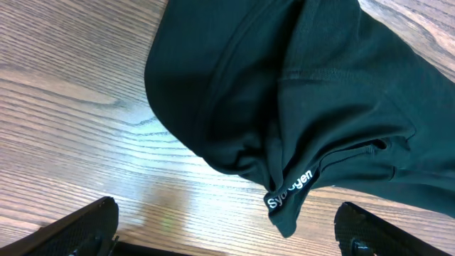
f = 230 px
the shirt at pixel (320,93) separation from fingertips ... 130 mm.
